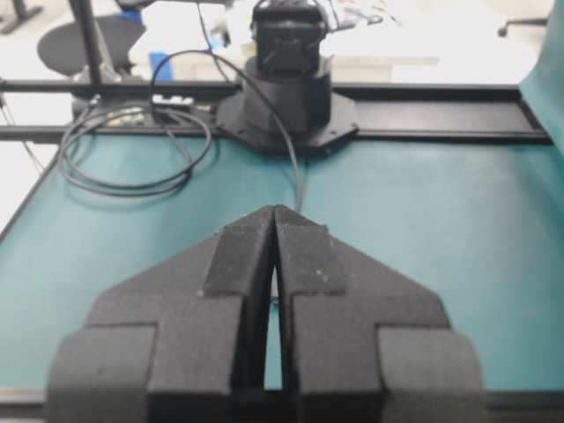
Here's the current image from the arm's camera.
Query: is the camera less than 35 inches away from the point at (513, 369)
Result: Yep.
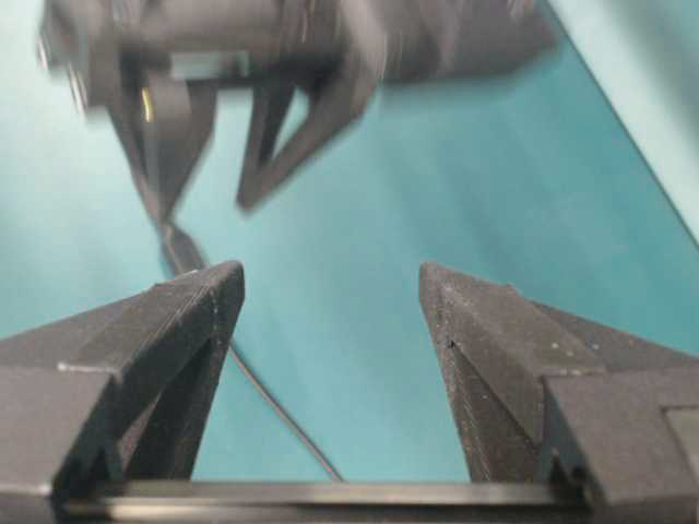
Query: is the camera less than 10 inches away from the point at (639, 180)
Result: Nope.
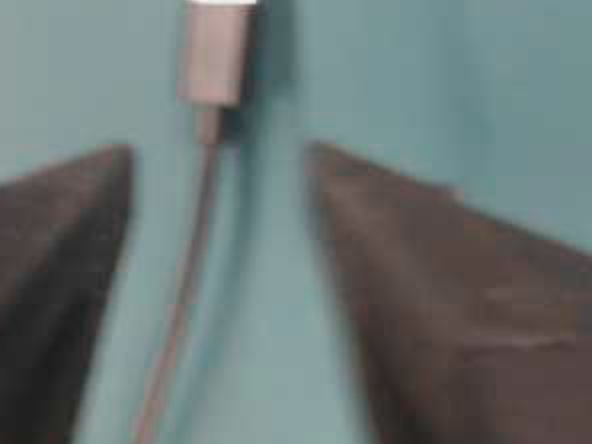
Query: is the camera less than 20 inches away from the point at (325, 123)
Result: Yep.
